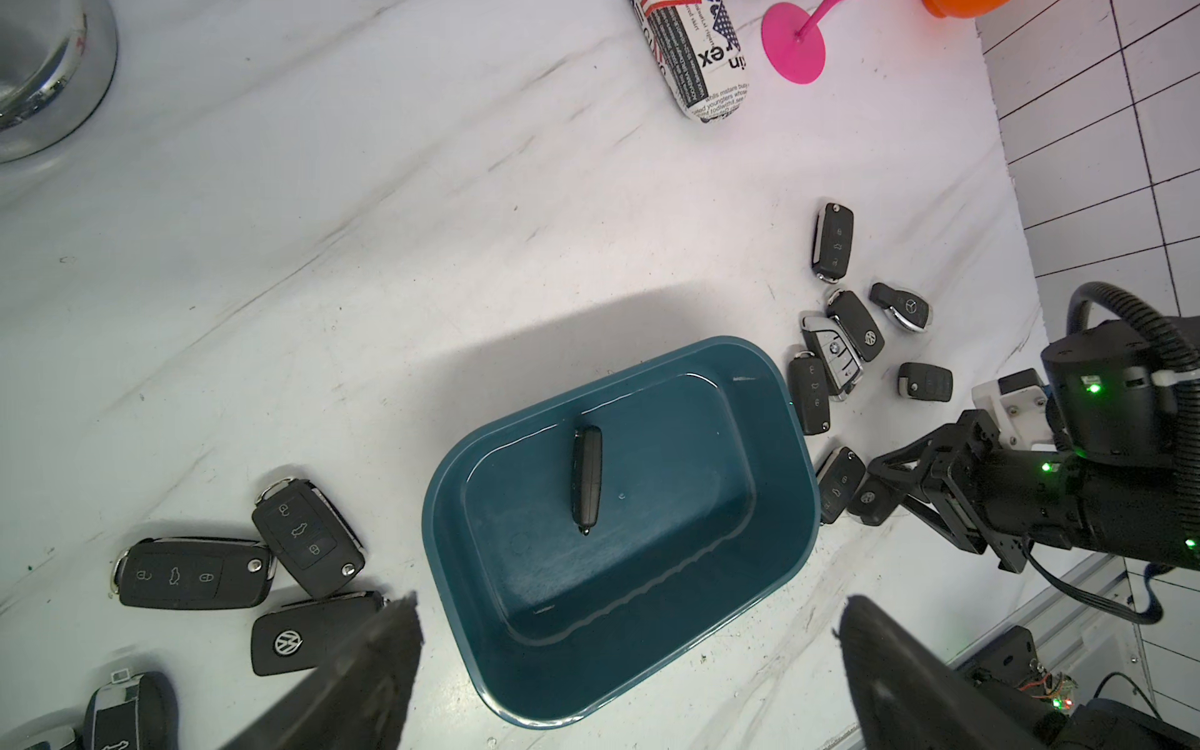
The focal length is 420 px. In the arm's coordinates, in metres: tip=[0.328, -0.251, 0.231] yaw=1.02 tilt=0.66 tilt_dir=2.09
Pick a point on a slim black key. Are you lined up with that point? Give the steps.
Slim black key: pixel (181, 571)
Spot straight below the gripper: (509, 484)
Error right in the image ≈ -0.171 m
Error up in the image ≈ -0.033 m
Image right, in the arm's axes = (cos(yaw), sin(yaw)) = (cos(1.02), sin(1.02)) = (0.523, 0.852)
Image up, in the arm's axes = (-sin(yaw), cos(yaw)) = (-0.852, 0.523)
Move = error right × image right + error up × image up = -0.171 × (0.523, 0.852) + (-0.033) × (-0.852, 0.523) = (-0.061, -0.163) m
Goal = tip + move = (0.328, -0.251) + (-0.061, -0.163) = (0.267, -0.414) m
Length of the move = √((-0.061)² + (-0.163)²) = 0.174 m
Lined up (within 0.02 m)? 0.174 ≥ 0.02, so no
